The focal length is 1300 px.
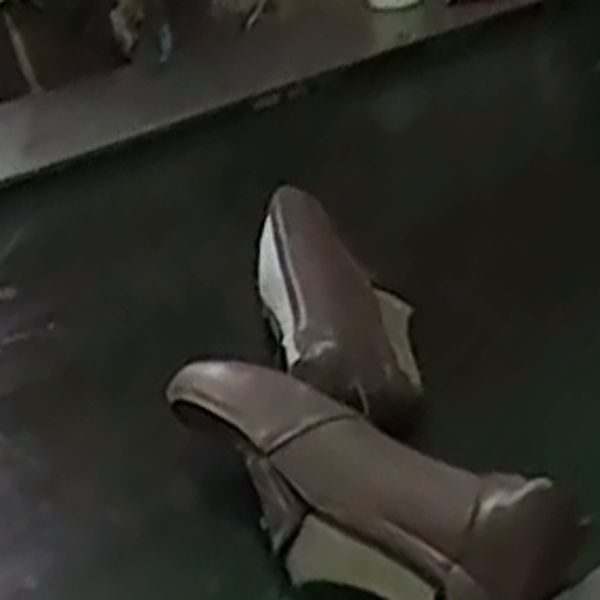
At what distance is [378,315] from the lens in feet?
2.836

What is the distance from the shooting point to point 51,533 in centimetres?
77.6

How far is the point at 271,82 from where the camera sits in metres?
1.548

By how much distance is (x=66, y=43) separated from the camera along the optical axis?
1687mm

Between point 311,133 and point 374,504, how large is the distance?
104.8cm

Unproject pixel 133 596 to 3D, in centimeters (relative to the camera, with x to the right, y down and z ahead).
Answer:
(-9.3, 16.5, 71.6)

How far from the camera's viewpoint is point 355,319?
846 millimetres

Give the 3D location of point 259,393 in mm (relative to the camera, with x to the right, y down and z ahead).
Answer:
(-24, 54, 753)

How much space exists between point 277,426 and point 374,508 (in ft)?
0.314

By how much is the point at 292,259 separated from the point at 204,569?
23.6 centimetres

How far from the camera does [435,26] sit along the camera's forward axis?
1566mm

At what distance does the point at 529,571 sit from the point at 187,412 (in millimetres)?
230

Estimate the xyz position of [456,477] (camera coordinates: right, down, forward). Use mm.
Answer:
(80, 90, 662)

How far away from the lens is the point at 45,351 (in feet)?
3.222

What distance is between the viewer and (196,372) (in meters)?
0.794

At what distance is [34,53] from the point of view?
170.5cm
